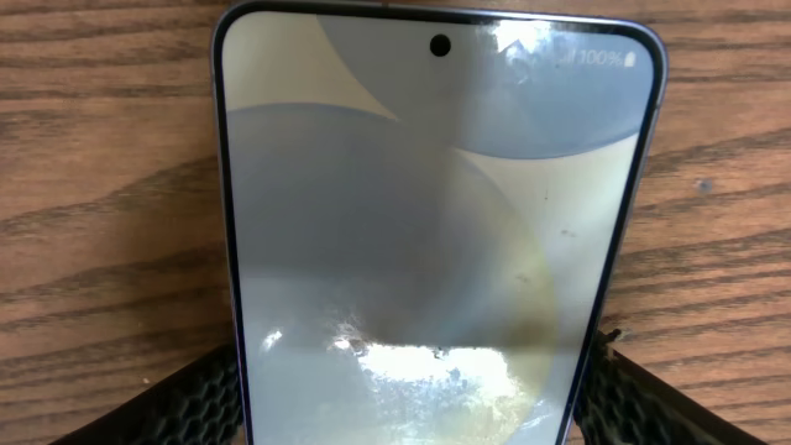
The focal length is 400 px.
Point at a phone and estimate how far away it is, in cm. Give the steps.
Location: (435, 130)
Opposite edges: (226, 223), (626, 223)
Span in pixels = 626 - 226 = 400 px
Physical span: about 7.5 cm
Depth = focal length * physical span / span in pixels = 400 * 7.5 / 400 = 7.5 cm
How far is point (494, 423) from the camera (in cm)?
9.1
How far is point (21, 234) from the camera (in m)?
0.086
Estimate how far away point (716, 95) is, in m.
0.075
